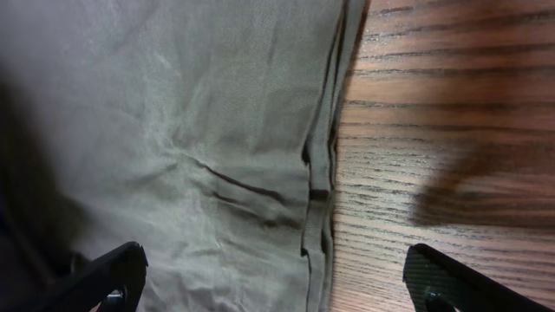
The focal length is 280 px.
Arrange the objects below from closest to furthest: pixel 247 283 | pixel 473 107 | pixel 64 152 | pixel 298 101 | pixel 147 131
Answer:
pixel 473 107 < pixel 298 101 < pixel 147 131 < pixel 247 283 < pixel 64 152

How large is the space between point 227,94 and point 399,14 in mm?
67

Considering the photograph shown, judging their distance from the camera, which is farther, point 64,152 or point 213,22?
point 64,152

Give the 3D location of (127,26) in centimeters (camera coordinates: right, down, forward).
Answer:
(-6.4, -5.6, 12.2)

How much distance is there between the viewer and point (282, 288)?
154 millimetres

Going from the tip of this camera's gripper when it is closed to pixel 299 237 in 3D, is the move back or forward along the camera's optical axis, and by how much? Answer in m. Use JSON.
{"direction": "forward", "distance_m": 0.037}

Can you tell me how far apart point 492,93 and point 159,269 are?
0.21 metres

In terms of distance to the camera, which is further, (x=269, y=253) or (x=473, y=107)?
(x=269, y=253)

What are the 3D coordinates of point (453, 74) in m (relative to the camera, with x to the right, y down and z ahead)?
(0.052, -0.023, 0.080)

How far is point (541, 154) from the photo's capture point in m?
0.08

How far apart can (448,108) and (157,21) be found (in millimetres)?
112

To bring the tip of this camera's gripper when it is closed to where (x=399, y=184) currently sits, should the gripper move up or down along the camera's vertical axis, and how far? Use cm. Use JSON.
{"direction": "up", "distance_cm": 2.4}

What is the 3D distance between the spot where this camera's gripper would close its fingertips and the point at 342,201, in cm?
3.8

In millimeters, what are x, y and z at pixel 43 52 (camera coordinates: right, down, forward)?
(-130, -58, 157)

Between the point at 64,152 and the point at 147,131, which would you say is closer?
the point at 147,131

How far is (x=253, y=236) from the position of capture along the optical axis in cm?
14.4

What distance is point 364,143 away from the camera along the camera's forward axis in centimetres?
10.1

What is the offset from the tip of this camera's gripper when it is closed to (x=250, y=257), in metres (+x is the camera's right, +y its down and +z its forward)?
(-0.013, 0.021, 0.059)

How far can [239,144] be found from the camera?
4.82 inches

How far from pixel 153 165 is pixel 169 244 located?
0.06 metres

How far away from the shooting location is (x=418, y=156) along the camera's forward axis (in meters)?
0.10

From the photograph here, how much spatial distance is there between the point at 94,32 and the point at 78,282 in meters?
0.12

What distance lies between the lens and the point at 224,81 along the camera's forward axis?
11.3 cm

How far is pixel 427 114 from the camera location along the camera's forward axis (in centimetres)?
8.8

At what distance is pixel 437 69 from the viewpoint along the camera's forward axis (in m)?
0.08

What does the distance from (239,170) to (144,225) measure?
0.10m

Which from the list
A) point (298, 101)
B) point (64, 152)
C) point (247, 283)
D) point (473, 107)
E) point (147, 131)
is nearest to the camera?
point (473, 107)
